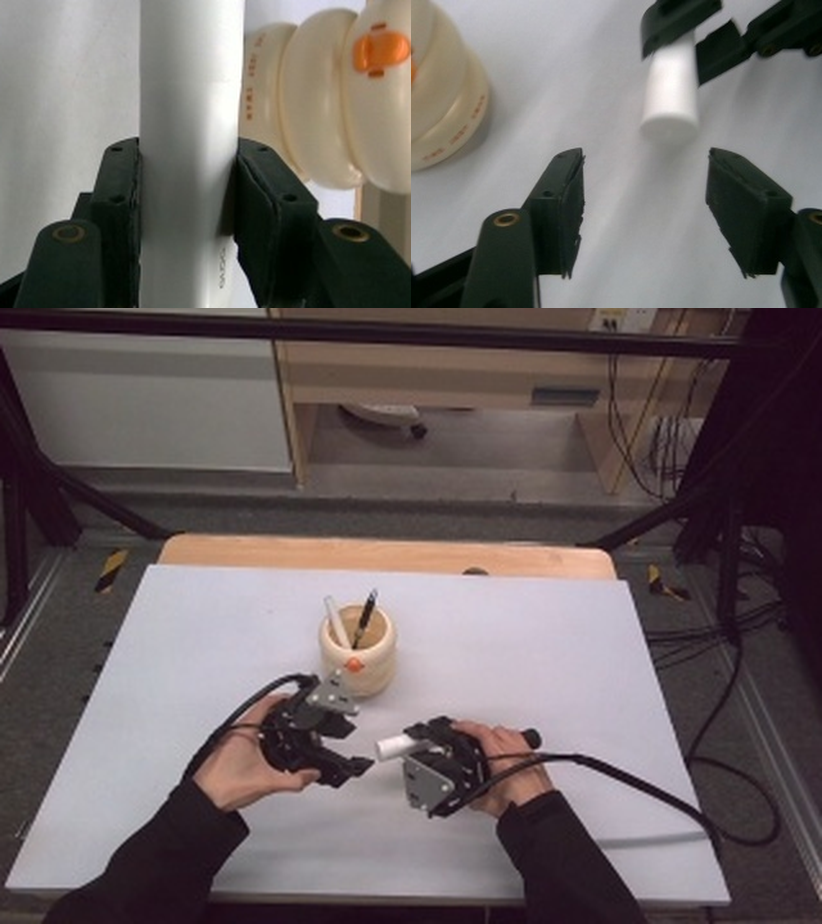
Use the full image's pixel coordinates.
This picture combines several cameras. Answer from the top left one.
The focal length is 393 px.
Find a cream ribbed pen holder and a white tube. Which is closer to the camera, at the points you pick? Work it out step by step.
Cream ribbed pen holder: pixel (356, 101), depth ≈ 17.6 cm
White tube: pixel (189, 93), depth ≈ 7.5 cm
Comparison: 7.5 < 17.6
Closer: white tube
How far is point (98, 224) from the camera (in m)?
0.066
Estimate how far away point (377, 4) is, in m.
0.182
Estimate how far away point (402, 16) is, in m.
0.172
